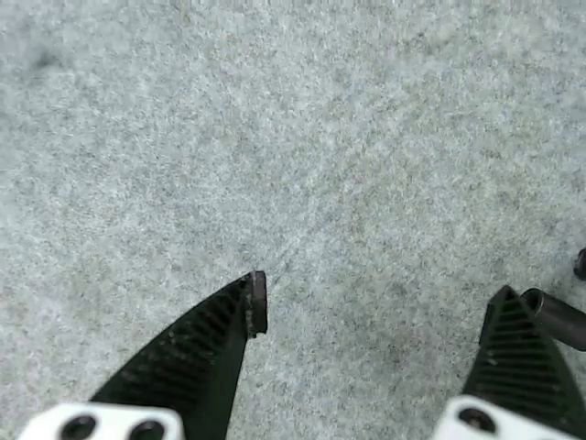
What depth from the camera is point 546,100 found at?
214 mm

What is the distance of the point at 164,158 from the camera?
0.671ft

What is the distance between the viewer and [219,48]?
0.209 metres

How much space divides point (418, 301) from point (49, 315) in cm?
17.7

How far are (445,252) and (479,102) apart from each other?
7.8cm

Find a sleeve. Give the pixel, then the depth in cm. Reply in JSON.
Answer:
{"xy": [558, 316], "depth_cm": 19.2}

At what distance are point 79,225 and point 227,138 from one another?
0.083 meters

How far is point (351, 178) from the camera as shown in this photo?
0.207 meters

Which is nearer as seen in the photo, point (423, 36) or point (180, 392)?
point (180, 392)

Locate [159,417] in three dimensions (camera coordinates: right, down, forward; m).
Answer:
(-0.021, 0.036, 0.074)

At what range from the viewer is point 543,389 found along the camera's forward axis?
0.265 ft

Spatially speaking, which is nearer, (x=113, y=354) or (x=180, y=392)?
(x=180, y=392)

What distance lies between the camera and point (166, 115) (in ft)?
0.675

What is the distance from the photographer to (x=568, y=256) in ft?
0.685

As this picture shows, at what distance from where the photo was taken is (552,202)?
0.690 ft

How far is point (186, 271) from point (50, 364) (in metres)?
0.076

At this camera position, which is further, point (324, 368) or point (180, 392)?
point (324, 368)

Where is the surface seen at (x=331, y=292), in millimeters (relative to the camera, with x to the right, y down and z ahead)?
(25, 38, 203)
